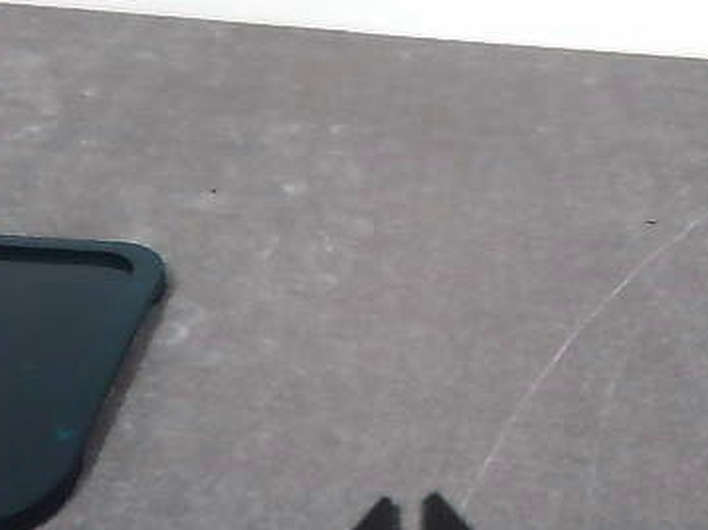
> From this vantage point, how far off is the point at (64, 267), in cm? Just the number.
38.3
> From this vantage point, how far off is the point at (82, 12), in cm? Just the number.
69.0
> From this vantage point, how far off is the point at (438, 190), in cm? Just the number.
47.1
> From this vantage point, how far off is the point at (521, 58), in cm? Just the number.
66.2
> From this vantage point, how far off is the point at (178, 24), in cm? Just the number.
68.1
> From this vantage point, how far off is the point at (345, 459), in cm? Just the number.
29.5
